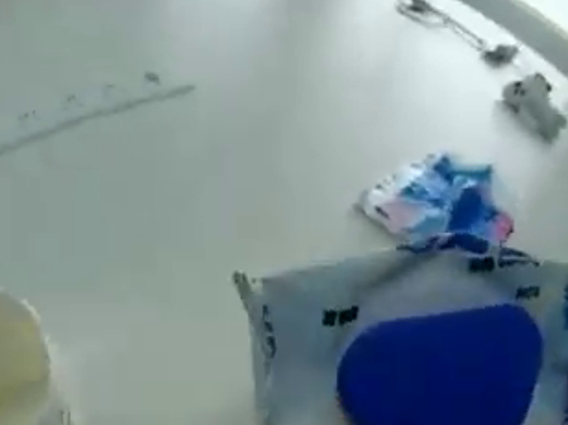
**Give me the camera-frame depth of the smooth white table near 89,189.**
around 24.7 cm

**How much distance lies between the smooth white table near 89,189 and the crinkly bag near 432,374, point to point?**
around 23.6 cm

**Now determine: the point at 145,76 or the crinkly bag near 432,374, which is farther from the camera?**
the point at 145,76

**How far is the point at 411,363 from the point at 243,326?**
around 9.9 cm

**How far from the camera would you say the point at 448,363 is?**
around 14.7 cm

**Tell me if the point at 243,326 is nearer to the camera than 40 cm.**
yep

